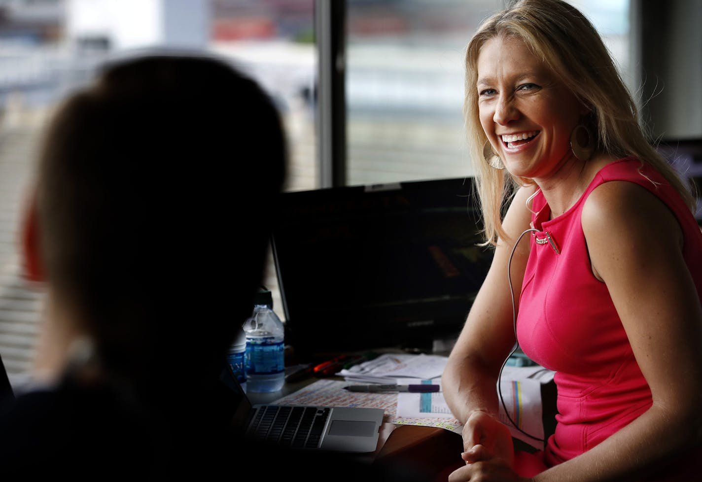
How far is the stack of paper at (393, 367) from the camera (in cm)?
364.6
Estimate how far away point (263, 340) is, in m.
3.556
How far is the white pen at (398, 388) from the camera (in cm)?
354.1
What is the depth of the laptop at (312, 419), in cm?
336.9
